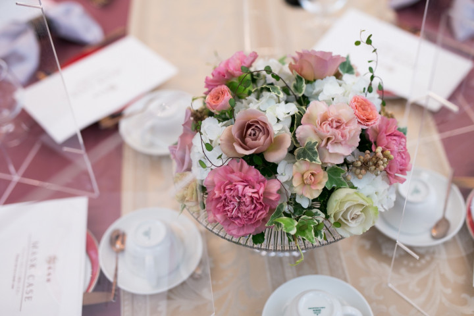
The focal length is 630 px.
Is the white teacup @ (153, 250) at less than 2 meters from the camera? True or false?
True
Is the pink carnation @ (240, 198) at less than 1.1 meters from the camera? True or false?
True
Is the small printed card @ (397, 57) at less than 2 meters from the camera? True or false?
True
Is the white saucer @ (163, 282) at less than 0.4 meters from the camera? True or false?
False
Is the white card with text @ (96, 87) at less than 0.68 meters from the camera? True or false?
False
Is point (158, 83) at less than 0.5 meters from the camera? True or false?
False
